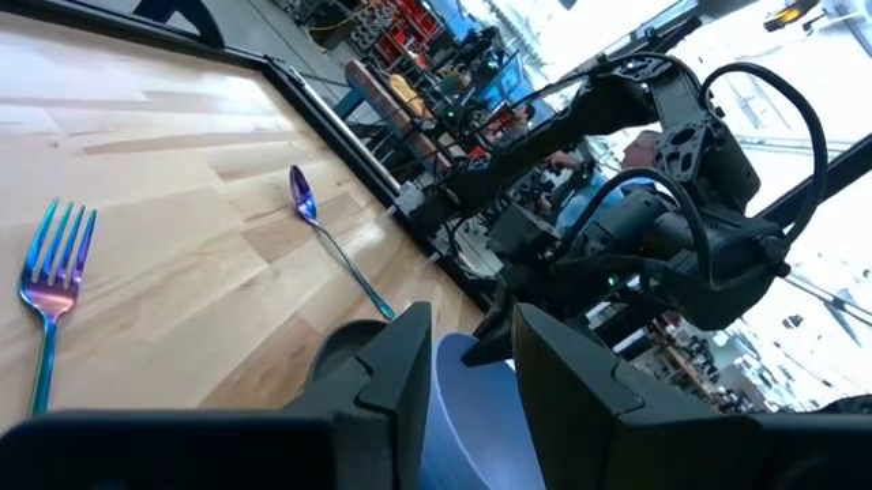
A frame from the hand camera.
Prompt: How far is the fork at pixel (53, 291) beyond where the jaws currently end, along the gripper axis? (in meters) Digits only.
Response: 0.108

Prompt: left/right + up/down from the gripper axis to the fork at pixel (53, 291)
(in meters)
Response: left 0.210, down 0.043

